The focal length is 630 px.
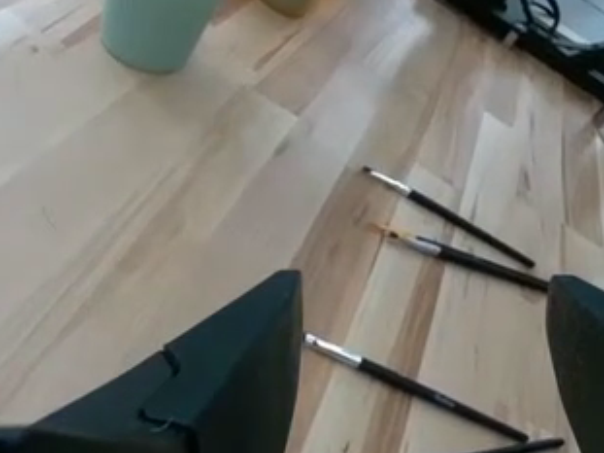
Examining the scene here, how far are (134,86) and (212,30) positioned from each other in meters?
0.105

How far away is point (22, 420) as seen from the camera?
0.801ft

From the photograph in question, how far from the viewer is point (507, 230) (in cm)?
46.3

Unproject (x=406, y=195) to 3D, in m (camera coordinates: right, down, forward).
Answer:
(0.074, -0.022, 0.435)

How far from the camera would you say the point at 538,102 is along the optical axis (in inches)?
25.62

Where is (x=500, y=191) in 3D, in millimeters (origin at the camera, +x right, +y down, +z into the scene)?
(160, -28, 494)

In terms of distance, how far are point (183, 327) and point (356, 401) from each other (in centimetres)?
9.0

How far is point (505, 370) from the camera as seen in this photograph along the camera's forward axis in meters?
0.364

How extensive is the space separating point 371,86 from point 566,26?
0.421m

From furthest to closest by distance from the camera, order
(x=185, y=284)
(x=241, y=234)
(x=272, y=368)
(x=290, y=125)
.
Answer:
(x=290, y=125)
(x=241, y=234)
(x=185, y=284)
(x=272, y=368)

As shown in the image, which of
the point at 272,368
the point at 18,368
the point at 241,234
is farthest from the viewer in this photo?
the point at 241,234

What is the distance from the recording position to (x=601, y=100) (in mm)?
734

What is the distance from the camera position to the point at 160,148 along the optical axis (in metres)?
0.367

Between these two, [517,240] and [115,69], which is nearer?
[115,69]

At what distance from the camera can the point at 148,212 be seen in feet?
1.091

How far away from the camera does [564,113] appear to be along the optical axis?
0.660 metres

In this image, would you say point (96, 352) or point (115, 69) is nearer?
point (96, 352)

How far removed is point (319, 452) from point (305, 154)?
0.201 meters

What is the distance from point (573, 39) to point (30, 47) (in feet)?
2.103

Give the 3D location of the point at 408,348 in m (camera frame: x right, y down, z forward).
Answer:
(0.059, 0.067, 0.343)

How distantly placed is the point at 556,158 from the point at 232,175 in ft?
1.143

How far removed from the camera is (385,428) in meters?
0.305

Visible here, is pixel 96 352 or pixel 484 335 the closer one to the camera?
pixel 96 352
